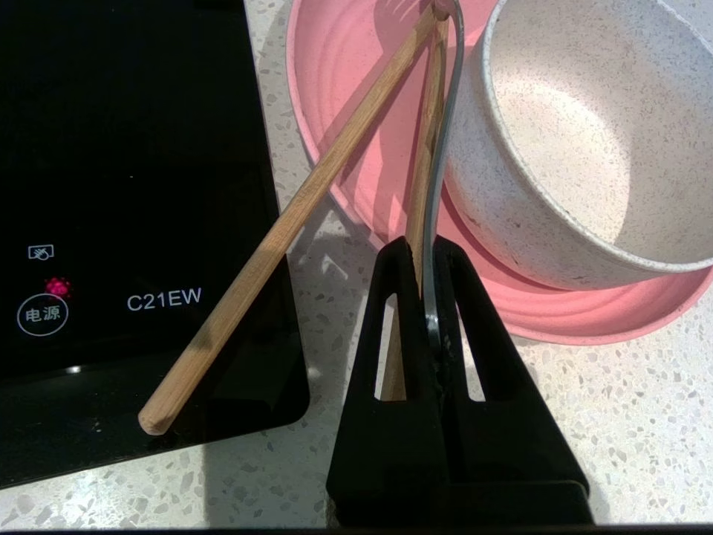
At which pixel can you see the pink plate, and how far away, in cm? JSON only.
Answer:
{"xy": [346, 66], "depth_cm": 18.9}

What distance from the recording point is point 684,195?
181 mm

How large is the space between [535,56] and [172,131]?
14.7cm

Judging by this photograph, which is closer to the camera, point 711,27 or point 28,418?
point 28,418

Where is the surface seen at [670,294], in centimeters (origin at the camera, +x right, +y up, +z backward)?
(12.1, -1.0, -17.8)

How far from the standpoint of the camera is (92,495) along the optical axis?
0.462 ft

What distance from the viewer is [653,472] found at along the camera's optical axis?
0.181 meters

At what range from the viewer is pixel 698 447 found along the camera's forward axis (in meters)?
0.189

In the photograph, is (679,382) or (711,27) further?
(711,27)

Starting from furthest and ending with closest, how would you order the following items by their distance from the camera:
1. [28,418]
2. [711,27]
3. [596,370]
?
[711,27] > [596,370] > [28,418]

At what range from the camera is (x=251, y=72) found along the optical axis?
7.39 inches

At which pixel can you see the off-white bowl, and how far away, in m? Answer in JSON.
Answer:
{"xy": [613, 134], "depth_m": 0.208}

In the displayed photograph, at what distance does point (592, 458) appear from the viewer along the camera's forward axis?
0.583 feet

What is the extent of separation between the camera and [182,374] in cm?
12.2

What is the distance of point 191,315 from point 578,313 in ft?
0.459

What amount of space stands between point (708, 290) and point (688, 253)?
0.078m

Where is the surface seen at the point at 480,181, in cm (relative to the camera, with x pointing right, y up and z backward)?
(3.9, 2.7, -15.2)

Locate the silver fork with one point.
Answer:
[444, 140]

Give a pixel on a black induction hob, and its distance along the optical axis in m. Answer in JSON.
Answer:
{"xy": [55, 186], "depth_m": 0.158}

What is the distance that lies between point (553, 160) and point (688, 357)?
10.5 centimetres

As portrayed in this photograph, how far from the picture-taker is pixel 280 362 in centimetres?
15.8
